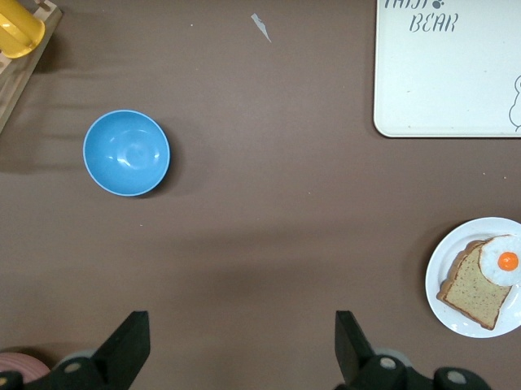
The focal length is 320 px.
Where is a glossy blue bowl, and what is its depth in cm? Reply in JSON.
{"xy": [126, 153], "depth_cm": 52.8}
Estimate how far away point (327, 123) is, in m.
0.55
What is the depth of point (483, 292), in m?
0.54
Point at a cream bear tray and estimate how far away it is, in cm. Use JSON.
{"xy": [448, 73], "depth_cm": 54.3}
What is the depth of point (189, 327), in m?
0.57
